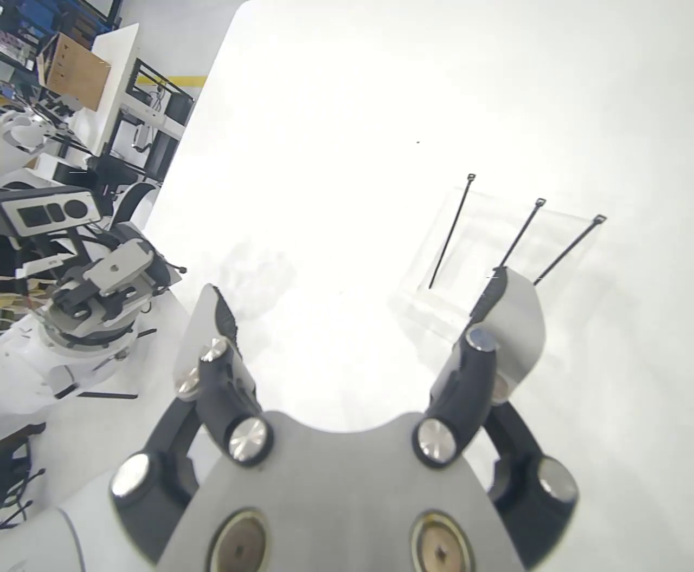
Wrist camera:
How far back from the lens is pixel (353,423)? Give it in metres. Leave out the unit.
0.243

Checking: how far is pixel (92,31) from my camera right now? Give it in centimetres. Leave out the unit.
285.6

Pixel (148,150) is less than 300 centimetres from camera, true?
Yes

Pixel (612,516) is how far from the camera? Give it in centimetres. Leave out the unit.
14.6

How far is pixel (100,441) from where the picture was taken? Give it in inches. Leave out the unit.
79.2

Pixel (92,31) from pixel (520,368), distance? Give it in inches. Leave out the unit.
205.8

